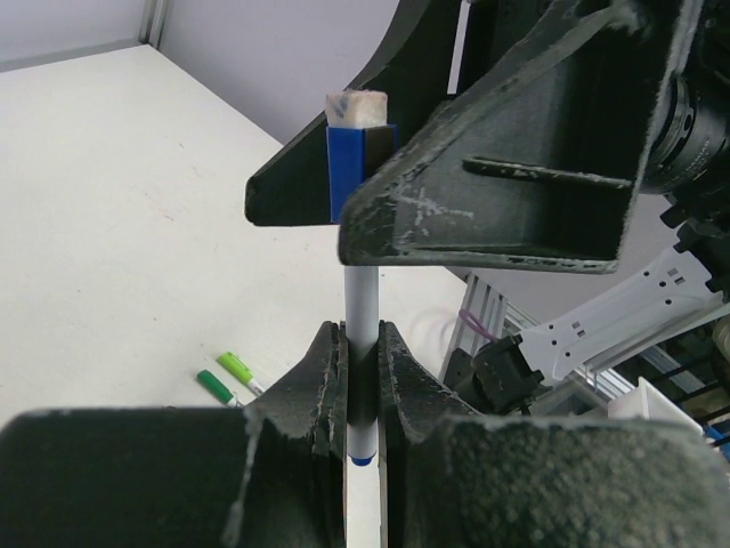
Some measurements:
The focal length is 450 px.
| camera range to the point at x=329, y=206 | 6 inches |
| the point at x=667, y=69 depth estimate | 4 inches |
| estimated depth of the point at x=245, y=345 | 20 inches |
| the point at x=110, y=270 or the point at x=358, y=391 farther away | The point at x=110, y=270 |
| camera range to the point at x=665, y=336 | 18 inches |
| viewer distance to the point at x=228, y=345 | 19 inches |
